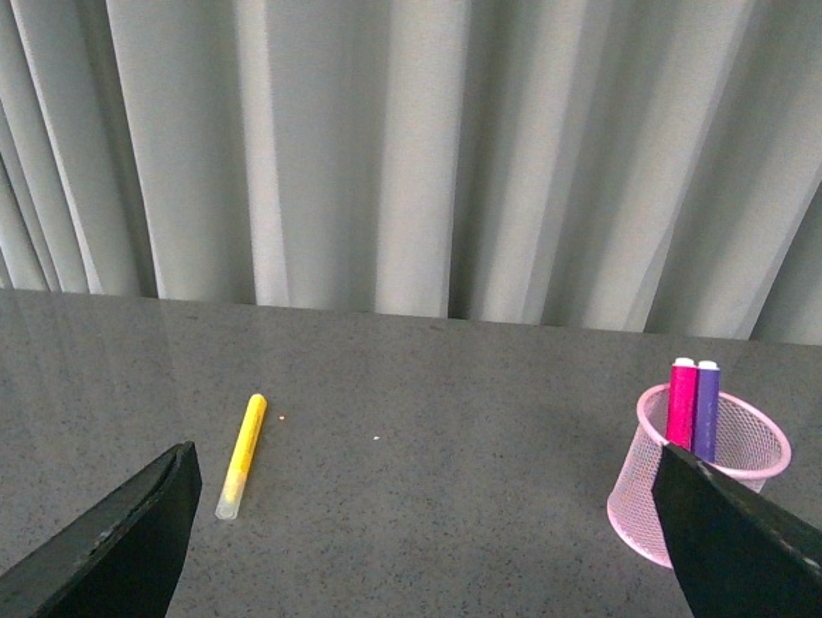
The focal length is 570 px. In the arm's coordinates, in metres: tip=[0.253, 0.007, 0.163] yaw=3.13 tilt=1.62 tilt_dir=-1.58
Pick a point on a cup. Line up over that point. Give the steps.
Cup: pixel (640, 498)
Where the gripper would land: below the picture
Error right in the picture ≈ 0.182 m
Error up in the picture ≈ 0.213 m
Picture right, in the arm's axes = (cos(yaw), sin(yaw)) = (cos(3.13), sin(3.13)) = (-1.000, 0.012)
Picture up, in the arm's axes = (-sin(yaw), cos(yaw)) = (-0.012, -1.000)
Move = error right × picture right + error up × picture up = 0.182 × (-1.000, 0.012) + 0.213 × (-0.012, -1.000) = (-0.185, -0.211) m
Target = tip + move = (0.253, 0.007) + (-0.185, -0.211) = (0.068, -0.204) m
Distance to move = √((-0.185)² + (-0.211)²) = 0.281 m
Already lined up (within 0.02 m)? 0.281 ≥ 0.02, so no
